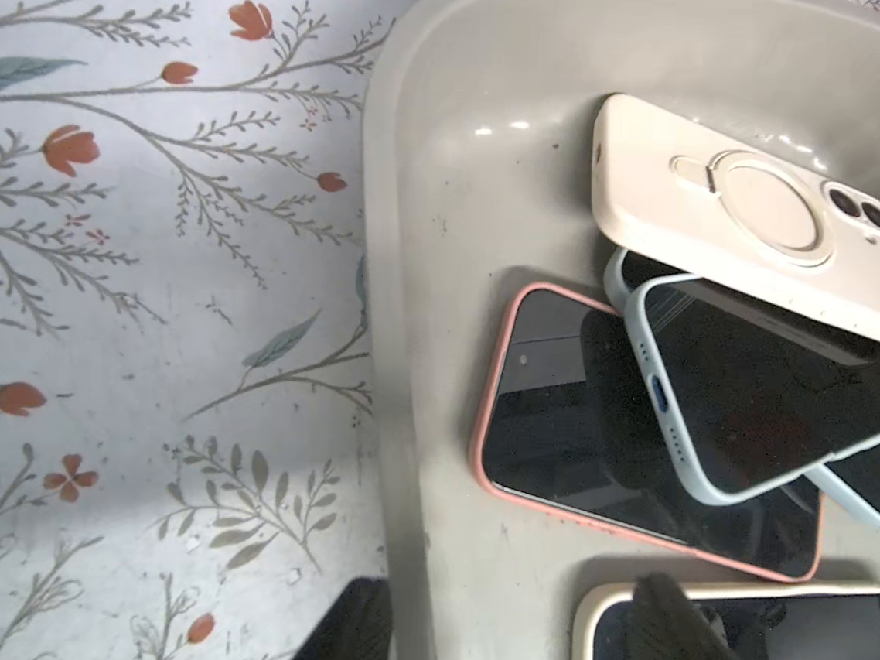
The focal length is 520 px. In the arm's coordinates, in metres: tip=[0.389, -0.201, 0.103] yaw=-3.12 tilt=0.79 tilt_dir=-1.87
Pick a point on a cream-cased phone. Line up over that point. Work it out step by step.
Cream-cased phone: pixel (702, 203)
Where the gripper would land: (428, 541)
Gap right in the picture ≈ 0.094 m
Gap up in the picture ≈ 0.111 m
Picture right, in the arm's axes = (cos(yaw), sin(yaw)) = (cos(-3.12), sin(-3.12)) = (-1.000, -0.022)
Picture up, in the arm's axes = (-sin(yaw), cos(yaw)) = (0.022, -1.000)
Move = gap right × picture right + gap up × picture up = 0.094 × (-1.000, -0.022) + 0.111 × (0.022, -1.000) = (-0.092, -0.113) m
Goal = tip + move = (0.389, -0.201) + (-0.092, -0.113) = (0.297, -0.314) m
Distance to move = √((-0.092)² + (-0.113)²) = 0.146 m
Lined up to begin with (within 0.02 m)? 0.146 ≥ 0.02, so no
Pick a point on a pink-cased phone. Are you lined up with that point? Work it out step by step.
Pink-cased phone: pixel (506, 329)
Where the gripper would land: (428, 541)
Gap right in the picture ≈ 0.024 m
Gap up in the picture ≈ 0.065 m
Picture right, in the arm's axes = (cos(yaw), sin(yaw)) = (cos(-3.12), sin(-3.12)) = (-1.000, -0.022)
Picture up, in the arm's axes = (-sin(yaw), cos(yaw)) = (0.022, -1.000)
Move = gap right × picture right + gap up × picture up = 0.024 × (-1.000, -0.022) + 0.065 × (0.022, -1.000) = (-0.023, -0.066) m
Goal = tip + move = (0.389, -0.201) + (-0.023, -0.066) = (0.366, -0.267) m
Distance to move = √((-0.023)² + (-0.066)²) = 0.070 m
Lined up (within 0.02 m)? 0.070 ≥ 0.02, so no
